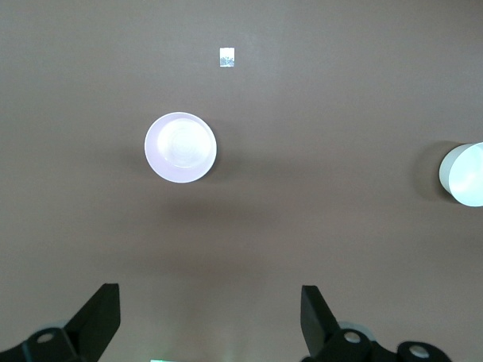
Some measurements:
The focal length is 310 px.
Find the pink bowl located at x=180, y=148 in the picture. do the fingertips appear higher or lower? Lower.
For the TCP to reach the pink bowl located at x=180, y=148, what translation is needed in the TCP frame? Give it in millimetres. Left 82 mm, then up 76 mm, then forward 402 mm.
